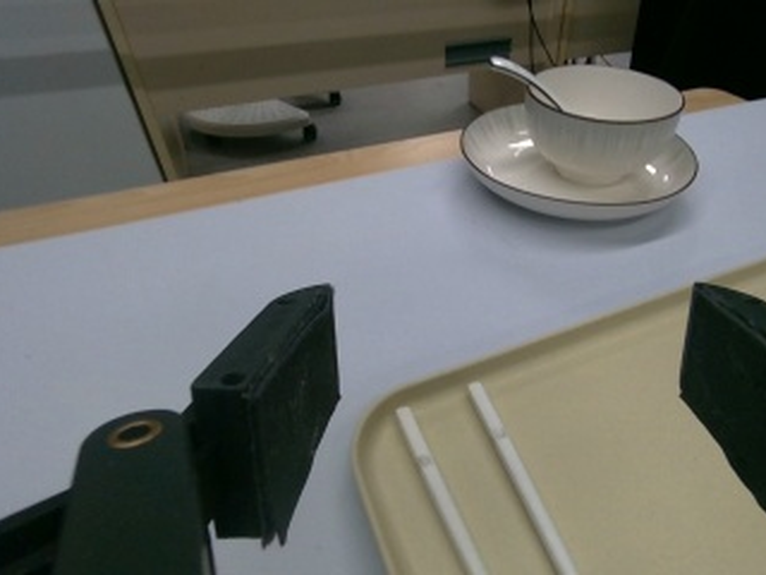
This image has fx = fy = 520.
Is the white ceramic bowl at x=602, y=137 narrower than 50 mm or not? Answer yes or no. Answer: no
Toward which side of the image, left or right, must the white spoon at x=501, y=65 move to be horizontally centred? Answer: left
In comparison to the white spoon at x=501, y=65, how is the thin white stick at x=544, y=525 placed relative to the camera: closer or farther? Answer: closer
